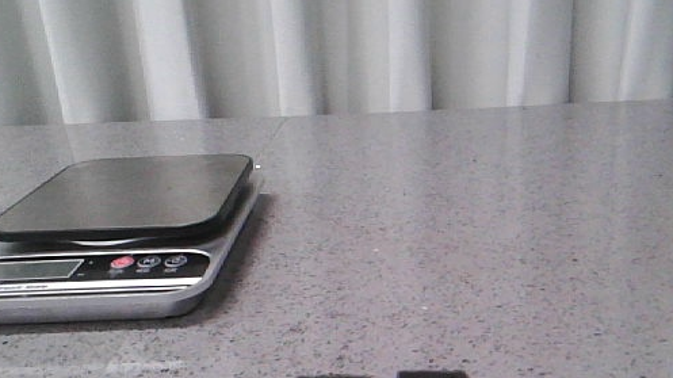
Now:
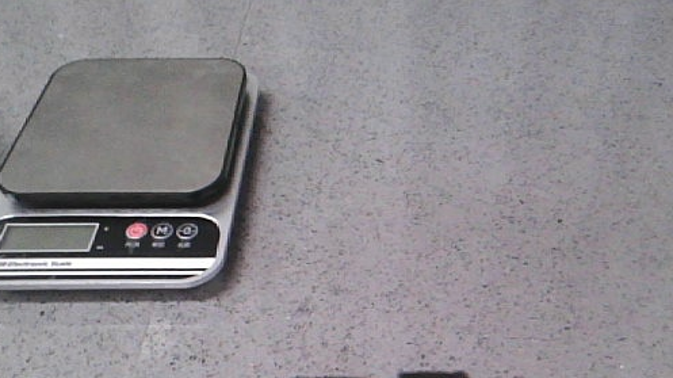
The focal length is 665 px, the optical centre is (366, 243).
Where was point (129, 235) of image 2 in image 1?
[114, 265]
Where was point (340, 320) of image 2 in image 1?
[336, 336]
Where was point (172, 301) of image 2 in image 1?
[150, 329]
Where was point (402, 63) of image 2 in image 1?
[405, 173]
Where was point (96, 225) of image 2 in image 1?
[81, 260]
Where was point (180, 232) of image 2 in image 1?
[168, 261]
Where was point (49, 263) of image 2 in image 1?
[24, 287]
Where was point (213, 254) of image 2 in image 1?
[200, 274]
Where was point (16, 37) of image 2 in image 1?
[41, 173]
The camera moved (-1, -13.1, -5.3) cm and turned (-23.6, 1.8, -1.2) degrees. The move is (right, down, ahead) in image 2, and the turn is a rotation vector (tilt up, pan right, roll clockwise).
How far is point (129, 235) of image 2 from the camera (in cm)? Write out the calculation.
Same point in image 1: (114, 265)
Lens distortion: small
With the camera's turn undone = (114, 265) rotated by (23.6, -1.8, 1.2) degrees = (71, -30)
Parallax in y = -30 - 235 = -265 px
Pixels from centre = -30 - 243 = -273 px
Depth = (focal length × move down - pixels from centre × move ahead) / parallax = (665 × (-13.1) - (-273) × (-5.3)) / (-265) = (-8711.5 - 1446.9) / (-265) = -10158.4 / (-265) = 38.3 cm
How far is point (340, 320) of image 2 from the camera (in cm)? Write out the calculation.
Same point in image 1: (336, 336)
Lens distortion: small
With the camera's turn undone = (336, 336) rotated by (23.6, -1.8, 1.2) degrees = (315, 56)
Parallax in y = 56 - 320 = -264 px
Pixels from centre = 56 - 243 = -187 px
Depth = (focal length × move down - pixels from centre × move ahead) / parallax = (665 × (-13.1) - (-187) × (-5.3)) / (-264) = (-8711.5 - 991.1) / (-264) = -9702.6 / (-264) = 36.8 cm
